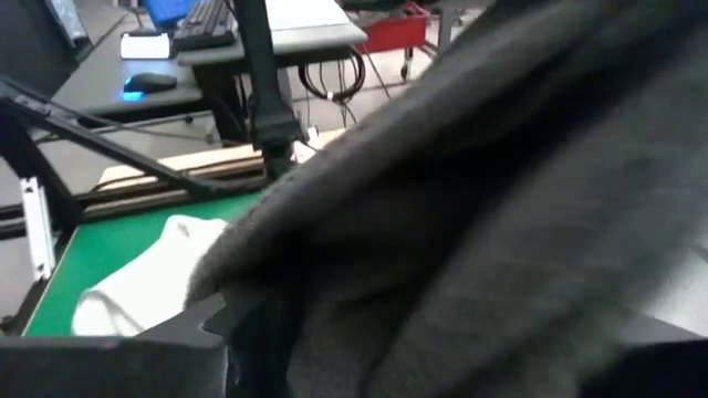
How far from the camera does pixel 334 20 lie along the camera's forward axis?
1.015 metres

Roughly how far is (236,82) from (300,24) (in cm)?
27.1

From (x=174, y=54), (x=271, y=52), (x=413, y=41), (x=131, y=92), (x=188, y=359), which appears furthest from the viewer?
(x=413, y=41)

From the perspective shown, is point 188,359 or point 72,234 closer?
point 188,359

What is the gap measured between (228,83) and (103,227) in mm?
436

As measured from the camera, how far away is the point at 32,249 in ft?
1.744

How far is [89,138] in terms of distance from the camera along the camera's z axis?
20.55 inches

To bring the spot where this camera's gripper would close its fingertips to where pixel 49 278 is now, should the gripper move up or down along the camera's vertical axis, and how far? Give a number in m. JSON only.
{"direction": "down", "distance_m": 0.097}

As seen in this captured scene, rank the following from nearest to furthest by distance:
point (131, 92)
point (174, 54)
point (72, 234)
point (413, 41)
point (72, 234) → point (131, 92) → point (174, 54) → point (413, 41)

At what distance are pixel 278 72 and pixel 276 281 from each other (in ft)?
1.674

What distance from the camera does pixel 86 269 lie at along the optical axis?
1.780 feet

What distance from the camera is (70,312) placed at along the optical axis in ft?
1.589

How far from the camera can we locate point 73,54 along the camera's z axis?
3.361m

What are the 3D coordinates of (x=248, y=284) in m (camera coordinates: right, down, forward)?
(-0.024, 0.018, 0.078)

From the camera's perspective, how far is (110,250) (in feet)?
1.875

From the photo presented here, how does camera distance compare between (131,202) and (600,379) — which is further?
(131,202)

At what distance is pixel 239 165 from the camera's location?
71.8 cm

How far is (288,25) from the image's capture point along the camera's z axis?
993mm

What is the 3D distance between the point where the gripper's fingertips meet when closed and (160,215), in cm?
63.7

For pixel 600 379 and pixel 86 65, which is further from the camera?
pixel 86 65

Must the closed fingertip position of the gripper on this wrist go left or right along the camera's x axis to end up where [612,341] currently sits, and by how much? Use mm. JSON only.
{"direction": "right", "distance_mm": 31}

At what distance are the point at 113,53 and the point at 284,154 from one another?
0.924 m

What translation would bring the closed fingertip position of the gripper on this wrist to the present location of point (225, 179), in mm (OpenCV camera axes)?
(-269, -60, 584)

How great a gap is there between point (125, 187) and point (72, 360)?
29.66 inches

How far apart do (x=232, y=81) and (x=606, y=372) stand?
3.069ft

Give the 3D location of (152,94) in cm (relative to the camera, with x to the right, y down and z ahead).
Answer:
(-51.9, -26.8, 89.3)

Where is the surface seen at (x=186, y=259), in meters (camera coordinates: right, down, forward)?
(-0.241, 0.082, 0.499)
